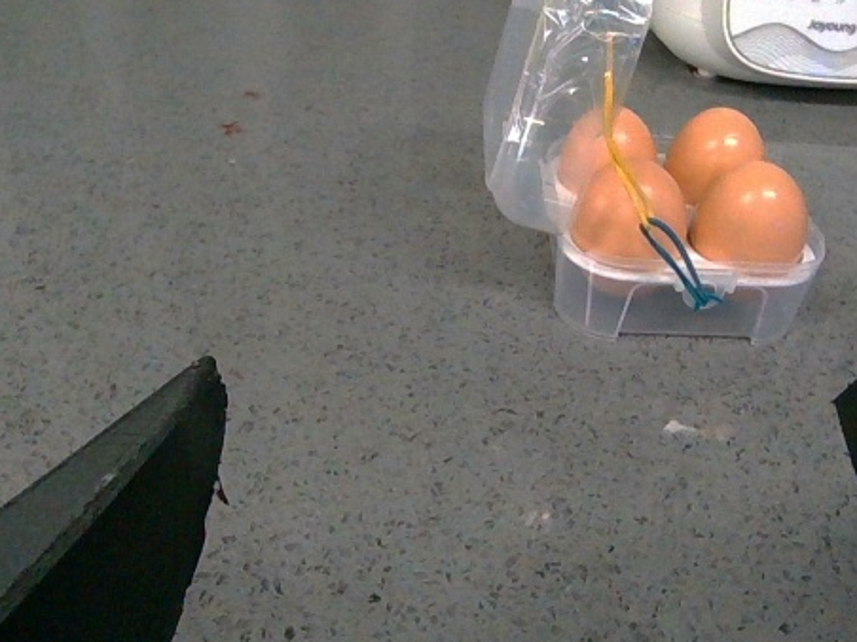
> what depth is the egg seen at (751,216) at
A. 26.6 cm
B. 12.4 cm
A
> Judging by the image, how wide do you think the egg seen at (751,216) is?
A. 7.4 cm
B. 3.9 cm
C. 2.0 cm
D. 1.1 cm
B
